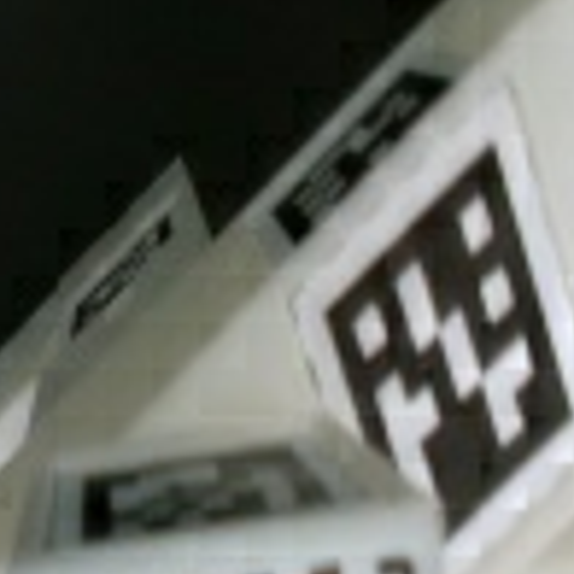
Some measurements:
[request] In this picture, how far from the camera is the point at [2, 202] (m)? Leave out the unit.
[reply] 0.185
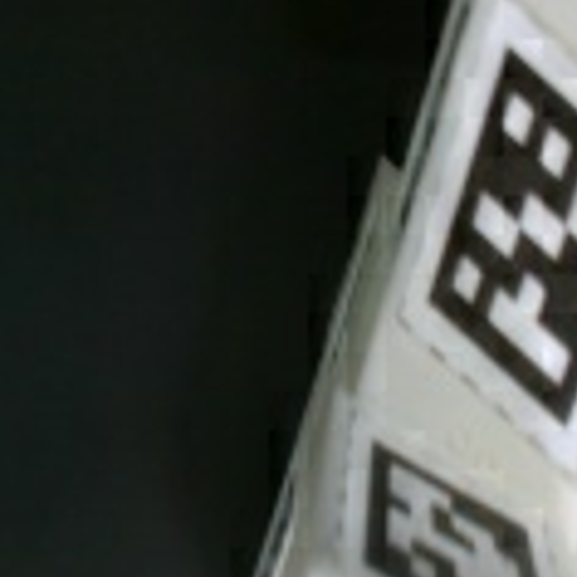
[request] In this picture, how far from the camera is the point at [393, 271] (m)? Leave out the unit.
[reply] 0.095
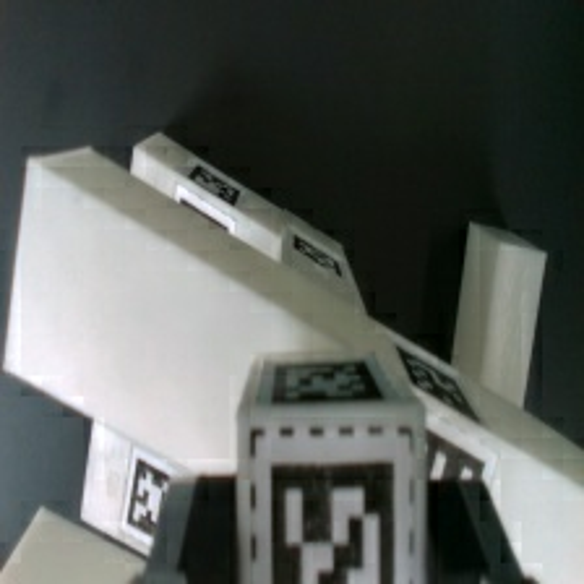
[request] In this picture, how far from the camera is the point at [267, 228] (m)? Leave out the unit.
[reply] 0.152
